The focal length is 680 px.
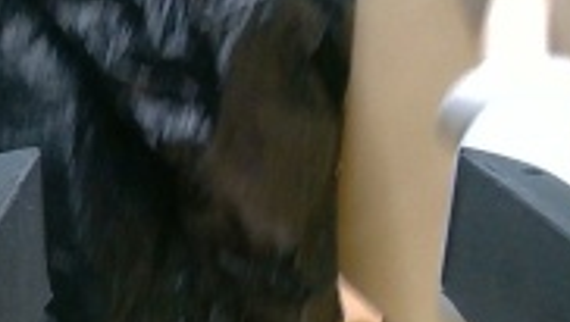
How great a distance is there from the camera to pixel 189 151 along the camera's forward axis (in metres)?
0.170

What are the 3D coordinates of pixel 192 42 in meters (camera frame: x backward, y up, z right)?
(-0.168, 0.030, -0.023)

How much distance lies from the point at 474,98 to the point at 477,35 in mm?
58

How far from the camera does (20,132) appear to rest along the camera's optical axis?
17.5 centimetres

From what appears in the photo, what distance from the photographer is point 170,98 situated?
0.170 meters

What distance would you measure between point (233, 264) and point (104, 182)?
0.165ft

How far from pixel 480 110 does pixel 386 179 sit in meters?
0.098

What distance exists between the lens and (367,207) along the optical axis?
0.798ft

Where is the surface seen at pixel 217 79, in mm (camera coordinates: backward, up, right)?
(-168, 20, -17)

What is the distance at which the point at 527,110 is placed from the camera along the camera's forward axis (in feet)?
0.398

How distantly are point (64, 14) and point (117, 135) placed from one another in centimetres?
3.6

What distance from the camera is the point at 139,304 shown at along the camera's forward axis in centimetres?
20.0

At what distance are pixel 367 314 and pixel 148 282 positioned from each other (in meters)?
0.193

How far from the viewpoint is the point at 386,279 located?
25.2 centimetres

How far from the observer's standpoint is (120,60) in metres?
0.167

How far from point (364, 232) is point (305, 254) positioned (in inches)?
1.43

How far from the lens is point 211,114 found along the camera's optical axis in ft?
0.557

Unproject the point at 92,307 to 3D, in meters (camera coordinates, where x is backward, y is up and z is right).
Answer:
(-0.186, -0.041, -0.054)
